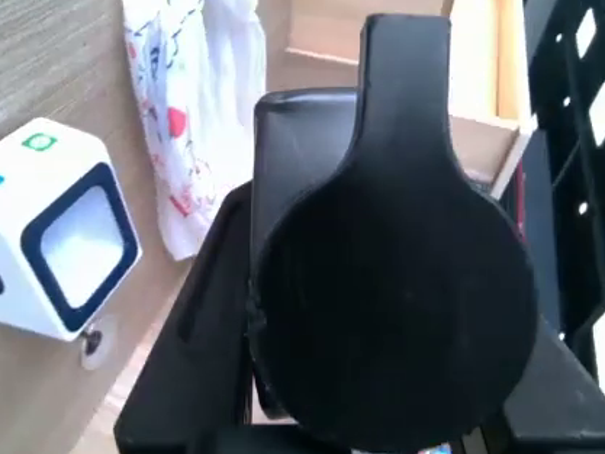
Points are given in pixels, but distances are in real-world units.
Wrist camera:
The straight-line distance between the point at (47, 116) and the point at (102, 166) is 6 cm.
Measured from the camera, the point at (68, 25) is 32 cm away.
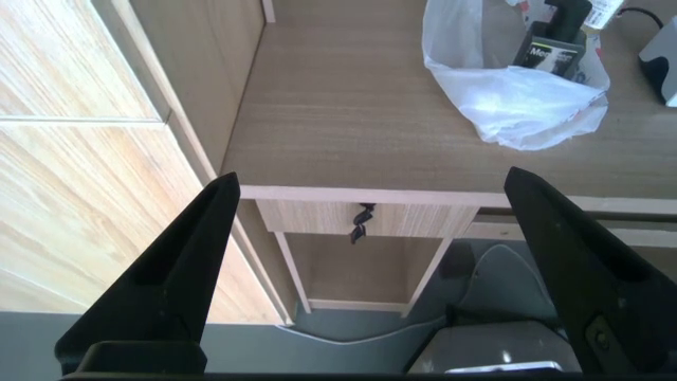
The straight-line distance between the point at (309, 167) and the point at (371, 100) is 14 cm.
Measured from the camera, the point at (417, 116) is 45 cm away.
